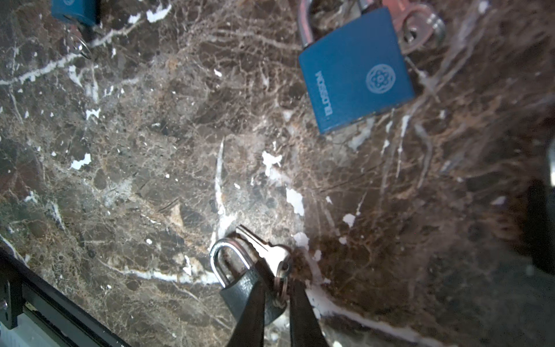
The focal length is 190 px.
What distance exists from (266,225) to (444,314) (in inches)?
3.55

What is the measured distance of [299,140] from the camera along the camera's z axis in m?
0.101

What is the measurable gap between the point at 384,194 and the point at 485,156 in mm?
38

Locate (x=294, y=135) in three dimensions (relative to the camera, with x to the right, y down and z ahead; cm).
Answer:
(1.0, -2.2, 10.2)

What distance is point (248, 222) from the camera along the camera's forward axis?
11.7cm

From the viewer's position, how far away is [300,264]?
0.108 meters

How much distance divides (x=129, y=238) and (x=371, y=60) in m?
0.196

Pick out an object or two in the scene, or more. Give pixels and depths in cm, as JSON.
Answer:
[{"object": "small dark padlock", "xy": [240, 288], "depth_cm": 10.8}]

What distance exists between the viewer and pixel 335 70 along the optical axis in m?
0.079

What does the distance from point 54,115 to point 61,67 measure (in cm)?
4.1

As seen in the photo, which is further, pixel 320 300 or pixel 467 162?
pixel 320 300

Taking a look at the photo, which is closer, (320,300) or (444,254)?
(444,254)

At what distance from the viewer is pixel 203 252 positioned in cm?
13.1

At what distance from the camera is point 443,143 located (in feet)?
0.264

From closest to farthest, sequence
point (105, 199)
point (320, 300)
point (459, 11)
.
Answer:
point (459, 11) → point (320, 300) → point (105, 199)

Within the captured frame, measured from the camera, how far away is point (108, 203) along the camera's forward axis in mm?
162

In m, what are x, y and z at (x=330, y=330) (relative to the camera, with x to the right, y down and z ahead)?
(0.030, 0.076, 0.105)

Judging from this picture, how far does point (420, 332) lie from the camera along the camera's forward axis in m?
0.090
